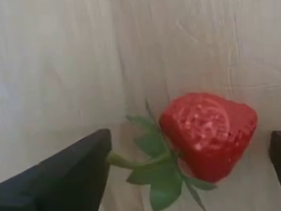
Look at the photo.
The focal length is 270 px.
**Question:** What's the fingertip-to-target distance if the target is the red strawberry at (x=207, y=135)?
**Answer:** It measures 1.9 centimeters.

